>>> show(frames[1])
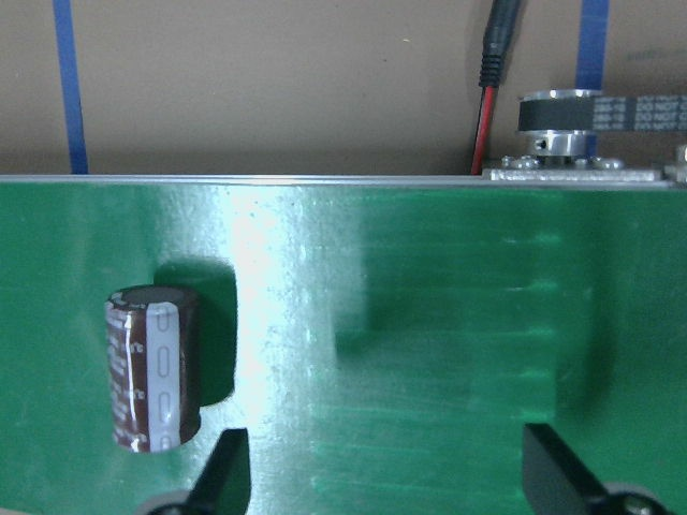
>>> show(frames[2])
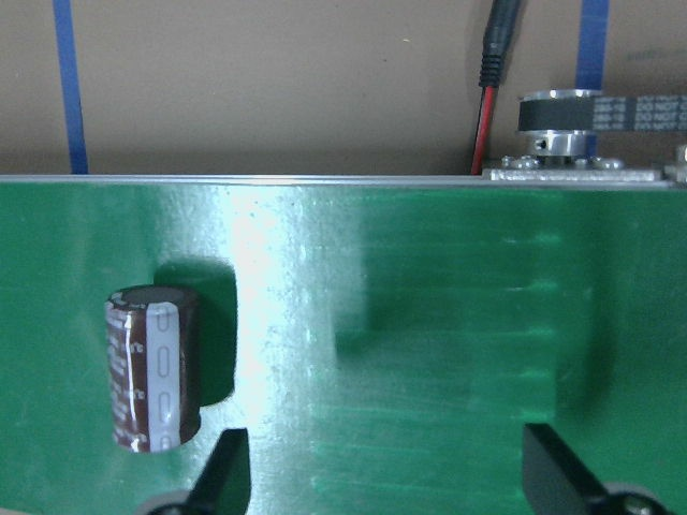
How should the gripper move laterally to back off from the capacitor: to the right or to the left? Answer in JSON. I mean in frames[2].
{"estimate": "right"}
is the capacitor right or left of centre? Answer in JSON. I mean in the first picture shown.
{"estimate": "left"}
